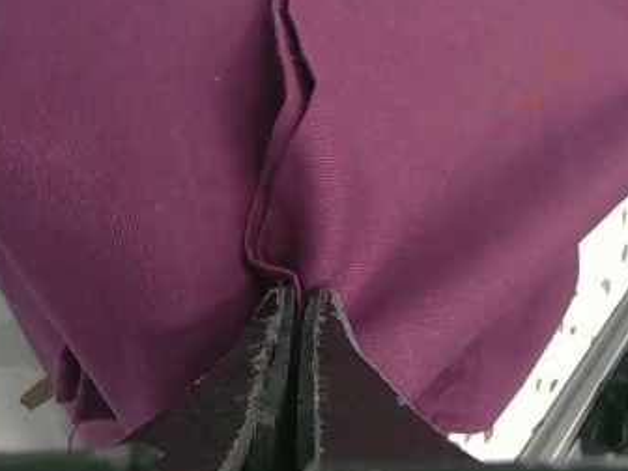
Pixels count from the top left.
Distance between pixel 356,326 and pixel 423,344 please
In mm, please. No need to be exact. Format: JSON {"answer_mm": 18}
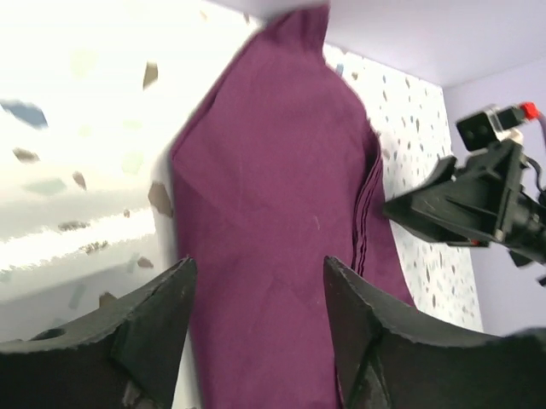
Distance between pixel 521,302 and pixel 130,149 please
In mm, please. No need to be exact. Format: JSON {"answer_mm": 820}
